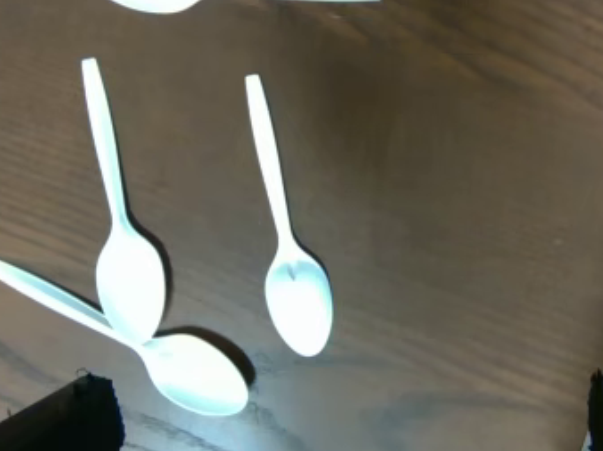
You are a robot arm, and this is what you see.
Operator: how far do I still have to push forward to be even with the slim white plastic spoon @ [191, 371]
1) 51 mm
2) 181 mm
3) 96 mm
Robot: 2
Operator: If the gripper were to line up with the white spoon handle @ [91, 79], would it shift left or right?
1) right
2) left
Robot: 2
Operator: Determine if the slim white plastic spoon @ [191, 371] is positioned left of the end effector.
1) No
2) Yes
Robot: 2
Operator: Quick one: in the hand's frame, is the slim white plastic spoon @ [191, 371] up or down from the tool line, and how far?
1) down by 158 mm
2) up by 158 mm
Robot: 1
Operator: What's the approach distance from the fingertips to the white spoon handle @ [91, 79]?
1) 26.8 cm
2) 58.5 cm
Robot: 1
